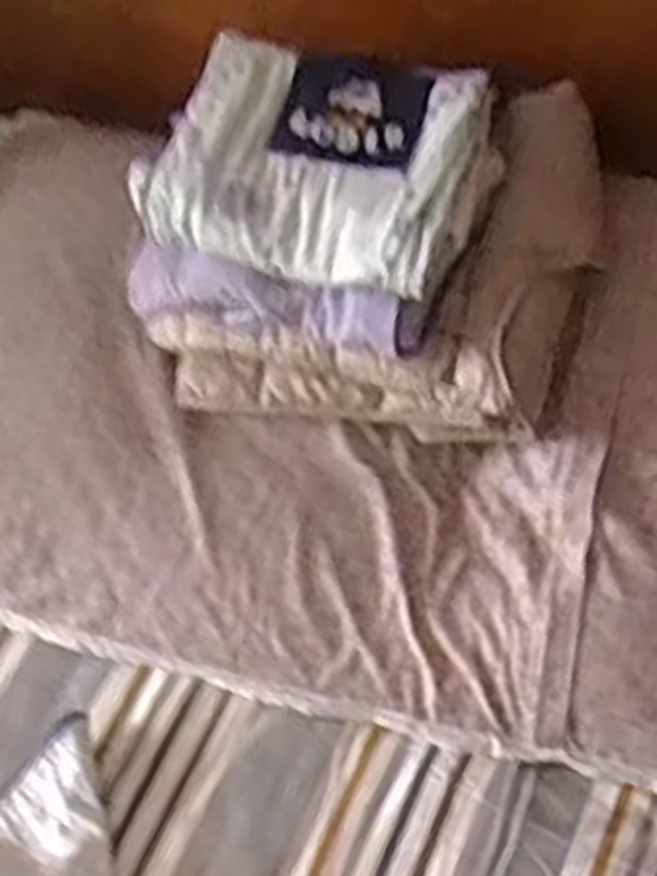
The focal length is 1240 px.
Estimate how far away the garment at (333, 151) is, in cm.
81.5
